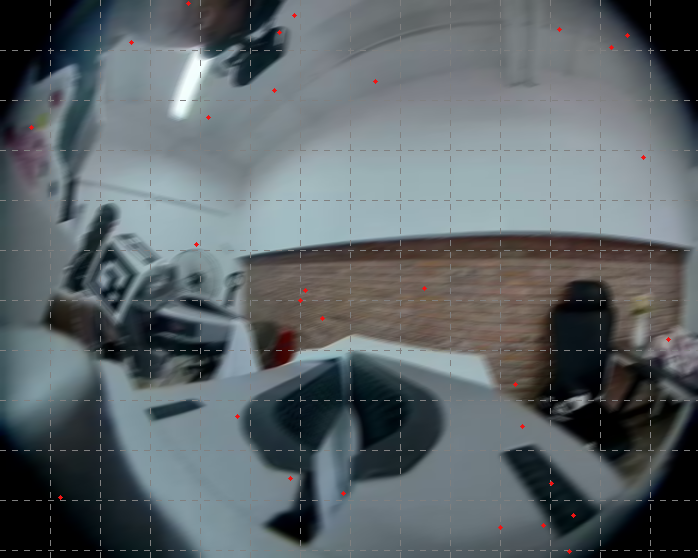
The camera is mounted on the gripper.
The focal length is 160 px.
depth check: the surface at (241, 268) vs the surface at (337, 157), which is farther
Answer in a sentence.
The surface at (241, 268) lies farther out.
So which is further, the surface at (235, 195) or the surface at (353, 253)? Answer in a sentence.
The surface at (235, 195) is the more distant one.
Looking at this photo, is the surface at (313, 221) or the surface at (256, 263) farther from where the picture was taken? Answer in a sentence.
The surface at (256, 263) lies farther out.
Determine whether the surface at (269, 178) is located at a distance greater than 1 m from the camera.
yes
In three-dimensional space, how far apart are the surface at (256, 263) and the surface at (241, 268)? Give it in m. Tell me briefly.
0.56 m
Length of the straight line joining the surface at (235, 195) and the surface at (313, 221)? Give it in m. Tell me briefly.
roughly 2.22 m
